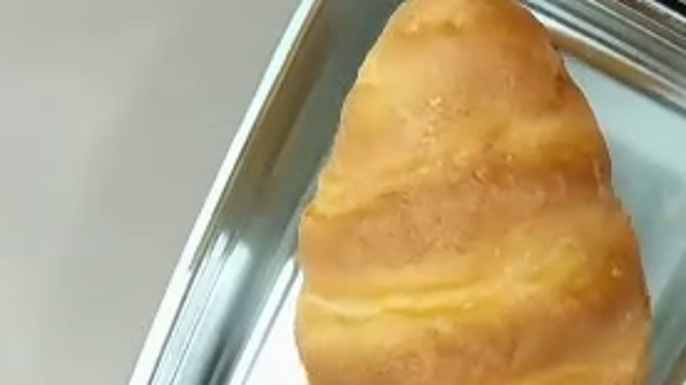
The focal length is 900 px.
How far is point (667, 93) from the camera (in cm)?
20.7
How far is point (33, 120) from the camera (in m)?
0.225
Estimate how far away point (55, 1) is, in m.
0.218
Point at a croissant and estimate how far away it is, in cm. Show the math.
Location: (473, 324)
Edges: (296, 339), (646, 358)
Apparent size = √((646 − 296)² + (358 − 339)²) = 351 px
Real size ≈ 5.0 cm
Distance from the camera = focal length × real size ÷ apparent size = 900 × 5.0 ÷ 351 = 12.8 cm
